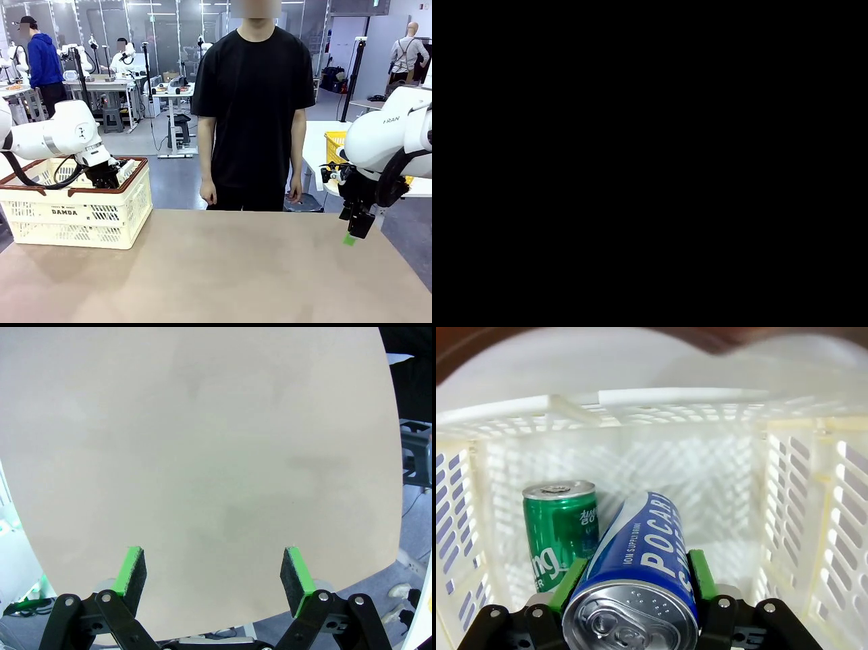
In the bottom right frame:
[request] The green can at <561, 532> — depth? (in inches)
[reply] 7.0 in.
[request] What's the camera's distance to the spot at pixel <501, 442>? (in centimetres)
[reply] 20.9 cm.
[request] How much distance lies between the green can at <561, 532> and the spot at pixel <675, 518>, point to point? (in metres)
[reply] 0.074 m.
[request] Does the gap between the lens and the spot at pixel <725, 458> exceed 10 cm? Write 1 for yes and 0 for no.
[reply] 1
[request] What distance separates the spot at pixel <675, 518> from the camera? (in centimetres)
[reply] 18.5 cm.
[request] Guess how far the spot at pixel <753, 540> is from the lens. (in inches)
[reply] 9.3 in.
